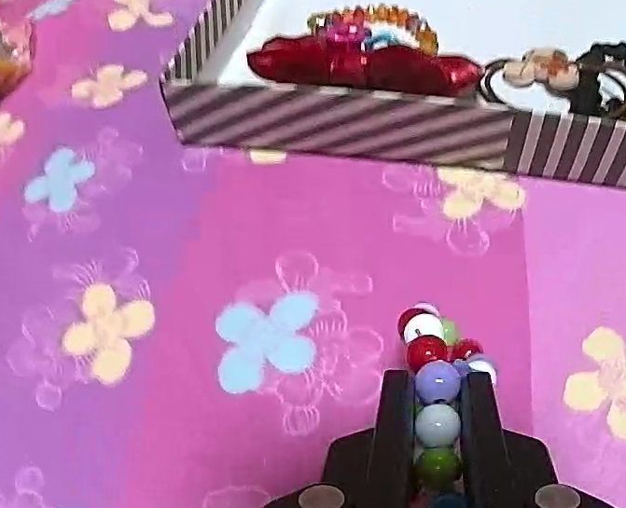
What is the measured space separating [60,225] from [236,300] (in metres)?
0.096

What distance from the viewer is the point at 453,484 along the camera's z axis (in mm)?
108

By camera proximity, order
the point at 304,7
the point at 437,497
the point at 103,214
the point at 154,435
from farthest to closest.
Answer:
1. the point at 304,7
2. the point at 103,214
3. the point at 154,435
4. the point at 437,497

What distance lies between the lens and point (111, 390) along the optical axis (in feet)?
0.627

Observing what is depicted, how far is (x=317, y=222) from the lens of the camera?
8.84 inches

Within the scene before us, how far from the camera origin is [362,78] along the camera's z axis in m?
0.238

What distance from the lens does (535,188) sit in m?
0.224

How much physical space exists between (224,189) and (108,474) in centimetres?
12.3

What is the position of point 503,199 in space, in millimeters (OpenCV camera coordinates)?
(76, -22, 222)

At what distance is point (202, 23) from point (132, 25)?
100mm

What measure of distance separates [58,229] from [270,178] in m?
0.098

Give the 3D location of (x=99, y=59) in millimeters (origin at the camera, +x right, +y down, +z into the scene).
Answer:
(-131, -113, 314)

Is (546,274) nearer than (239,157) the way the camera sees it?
Yes

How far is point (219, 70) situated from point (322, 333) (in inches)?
6.10

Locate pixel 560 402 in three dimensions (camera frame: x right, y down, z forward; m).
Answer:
(0.079, 0.049, 0.170)

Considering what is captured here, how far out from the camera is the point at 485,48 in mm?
280

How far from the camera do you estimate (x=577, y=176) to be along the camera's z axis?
0.219 m

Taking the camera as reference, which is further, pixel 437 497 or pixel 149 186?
pixel 149 186

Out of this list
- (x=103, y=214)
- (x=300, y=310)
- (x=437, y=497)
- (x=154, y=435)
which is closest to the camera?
(x=437, y=497)

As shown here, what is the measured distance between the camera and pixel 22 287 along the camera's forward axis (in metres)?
0.222

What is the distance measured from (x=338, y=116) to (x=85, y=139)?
13.5 centimetres

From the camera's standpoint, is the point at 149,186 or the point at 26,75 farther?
the point at 26,75

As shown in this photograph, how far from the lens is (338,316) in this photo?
0.199 metres
